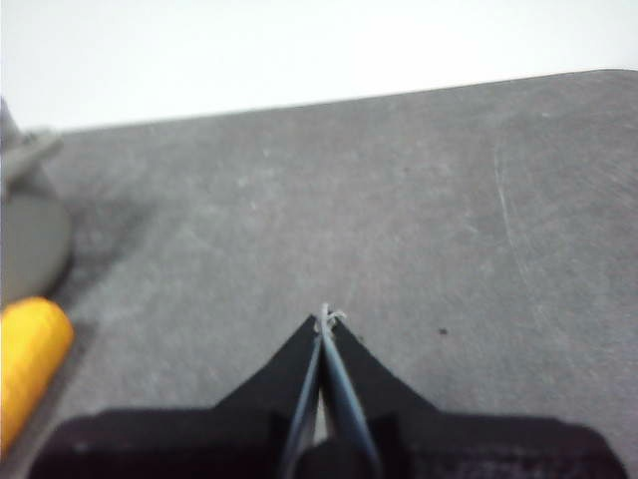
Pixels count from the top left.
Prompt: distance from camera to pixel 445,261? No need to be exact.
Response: 34 centimetres from the camera.

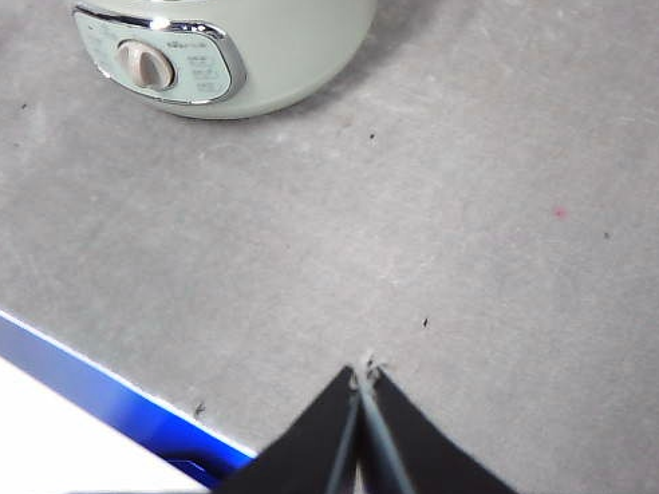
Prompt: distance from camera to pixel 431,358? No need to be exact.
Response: 40 centimetres from the camera.

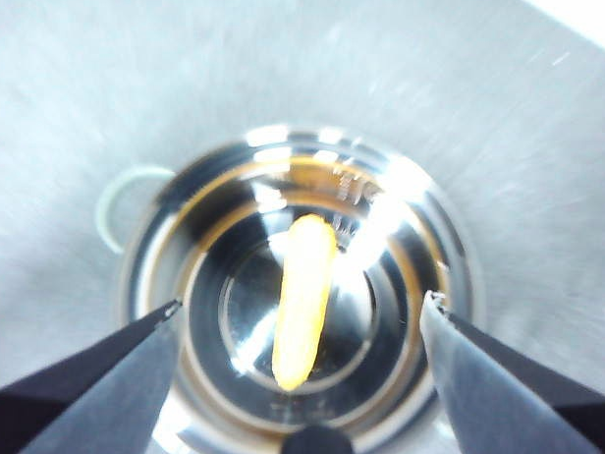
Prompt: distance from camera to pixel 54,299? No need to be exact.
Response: 41 centimetres from the camera.

